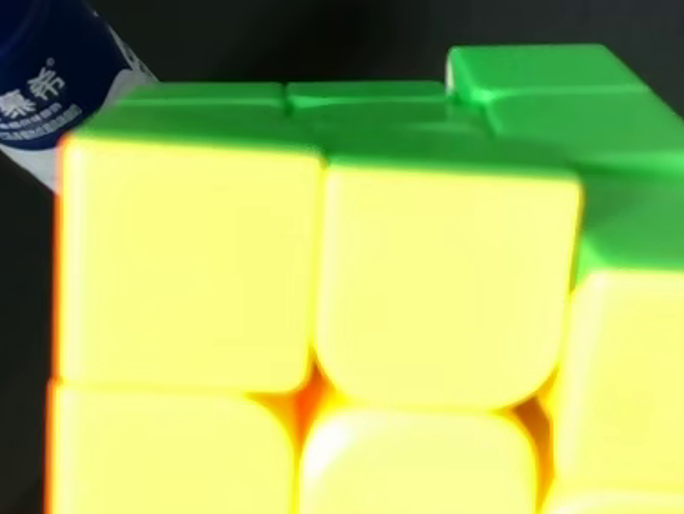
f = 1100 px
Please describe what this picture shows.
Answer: The picture shows a close view of a puzzle cube with yellow and green faces, its right-hand layer out of line with the rest, and part of a dark blue and white cylindrical object behind it against a dark background.
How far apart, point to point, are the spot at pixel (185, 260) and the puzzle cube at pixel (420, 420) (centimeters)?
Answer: about 2.2 centimetres
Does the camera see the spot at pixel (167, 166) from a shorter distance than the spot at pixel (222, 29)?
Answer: yep
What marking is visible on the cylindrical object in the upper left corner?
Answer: It bears white printed lettering that includes Chinese characters.
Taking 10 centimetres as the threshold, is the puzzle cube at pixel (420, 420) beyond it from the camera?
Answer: nope
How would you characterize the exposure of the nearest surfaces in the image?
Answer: Very bright and overexposed
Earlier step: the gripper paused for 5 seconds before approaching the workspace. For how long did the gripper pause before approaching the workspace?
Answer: 5 seconds
